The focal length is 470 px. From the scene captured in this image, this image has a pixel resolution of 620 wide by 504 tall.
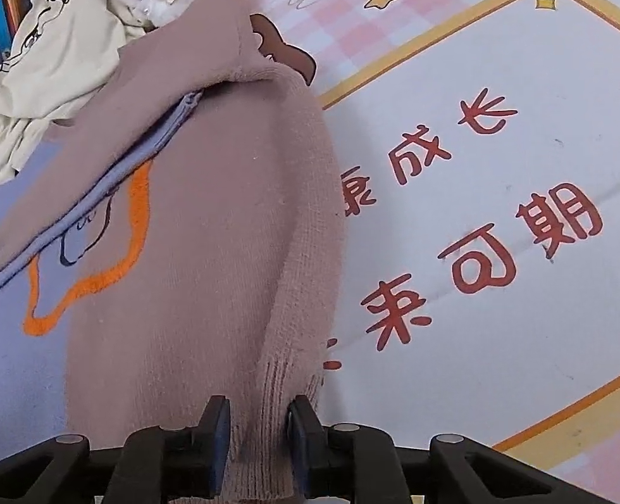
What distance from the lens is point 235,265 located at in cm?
19.0

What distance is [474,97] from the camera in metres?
0.20

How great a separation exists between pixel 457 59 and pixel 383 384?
16.4cm

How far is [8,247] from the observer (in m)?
0.36

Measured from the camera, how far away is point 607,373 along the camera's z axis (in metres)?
0.12

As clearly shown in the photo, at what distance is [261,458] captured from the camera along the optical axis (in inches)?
5.01

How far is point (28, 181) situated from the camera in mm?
414

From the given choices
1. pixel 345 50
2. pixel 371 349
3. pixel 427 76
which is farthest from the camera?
pixel 345 50

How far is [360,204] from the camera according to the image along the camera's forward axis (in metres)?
0.20

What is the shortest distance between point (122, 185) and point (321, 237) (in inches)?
7.72

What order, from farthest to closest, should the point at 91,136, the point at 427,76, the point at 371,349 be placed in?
the point at 91,136
the point at 427,76
the point at 371,349

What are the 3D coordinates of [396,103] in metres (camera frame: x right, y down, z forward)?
(0.044, -0.074, 0.225)

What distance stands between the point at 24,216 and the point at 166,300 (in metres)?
0.25

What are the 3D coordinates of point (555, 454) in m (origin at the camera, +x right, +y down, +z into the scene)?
(0.076, 0.058, 0.120)

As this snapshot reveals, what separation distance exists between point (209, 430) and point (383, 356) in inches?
3.27

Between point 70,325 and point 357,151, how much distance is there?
0.643 feet

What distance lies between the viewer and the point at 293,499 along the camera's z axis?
0.444ft

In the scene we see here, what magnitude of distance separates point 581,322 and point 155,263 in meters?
0.20

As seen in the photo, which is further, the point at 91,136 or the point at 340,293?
the point at 91,136

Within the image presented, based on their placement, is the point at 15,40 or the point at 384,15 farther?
the point at 15,40

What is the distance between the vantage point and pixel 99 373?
20.8 cm

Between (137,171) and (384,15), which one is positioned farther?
(137,171)

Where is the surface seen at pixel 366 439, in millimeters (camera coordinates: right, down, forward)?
(12, 38, 90)
